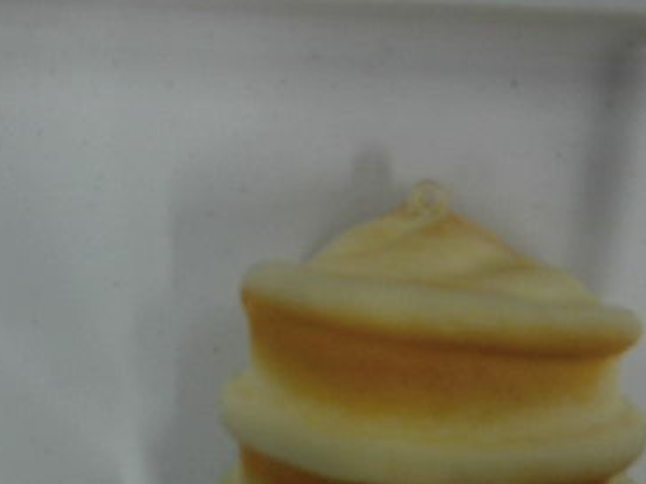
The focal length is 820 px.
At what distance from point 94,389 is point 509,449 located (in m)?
0.081

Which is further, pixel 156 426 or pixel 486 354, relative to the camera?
pixel 156 426

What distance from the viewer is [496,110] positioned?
0.133m

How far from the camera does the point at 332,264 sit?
0.121 meters

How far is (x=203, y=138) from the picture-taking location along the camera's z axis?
0.137m

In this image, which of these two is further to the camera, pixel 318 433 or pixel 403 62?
pixel 403 62

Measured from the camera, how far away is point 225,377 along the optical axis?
0.487ft

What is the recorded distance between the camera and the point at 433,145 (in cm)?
13.6

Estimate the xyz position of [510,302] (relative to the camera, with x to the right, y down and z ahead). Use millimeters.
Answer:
(24, 8, 106)

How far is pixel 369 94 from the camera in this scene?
13.4cm

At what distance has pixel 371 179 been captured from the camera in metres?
0.137

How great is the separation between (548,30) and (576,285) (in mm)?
41

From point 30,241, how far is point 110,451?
0.042m

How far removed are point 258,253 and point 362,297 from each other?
0.128 ft

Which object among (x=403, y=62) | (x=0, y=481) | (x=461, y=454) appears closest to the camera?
(x=461, y=454)

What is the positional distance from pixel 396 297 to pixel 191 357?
0.055 meters

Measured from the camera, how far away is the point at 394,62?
0.434 feet

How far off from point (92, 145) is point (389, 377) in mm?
66

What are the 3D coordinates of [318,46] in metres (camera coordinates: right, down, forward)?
(-0.001, -0.031, 0.132)

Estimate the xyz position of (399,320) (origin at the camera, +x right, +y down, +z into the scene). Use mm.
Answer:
(10, 10, 105)

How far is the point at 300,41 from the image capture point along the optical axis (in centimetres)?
13.2

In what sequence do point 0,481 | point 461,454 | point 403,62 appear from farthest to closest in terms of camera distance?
point 0,481
point 403,62
point 461,454
